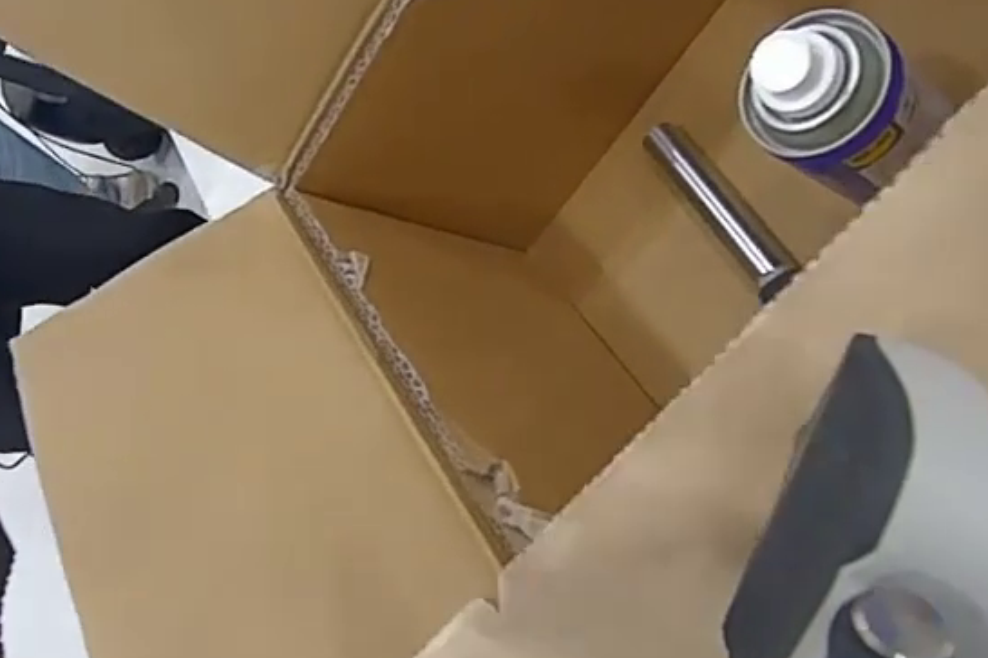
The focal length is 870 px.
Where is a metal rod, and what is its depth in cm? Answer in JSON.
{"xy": [750, 239], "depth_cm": 35.2}
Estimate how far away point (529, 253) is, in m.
0.45
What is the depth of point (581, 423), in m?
0.32
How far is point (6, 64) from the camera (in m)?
0.75
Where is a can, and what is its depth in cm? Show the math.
Position in the image: (829, 93)
Opposite edges: (780, 157), (891, 40)
Apparent span = √((891 - 780)² + (157 - 40)²) = 161 px
True span ≈ 4.3 cm
Depth = focal length × true span / apparent span = 870 × 4.3 / 161 = 23.2 cm
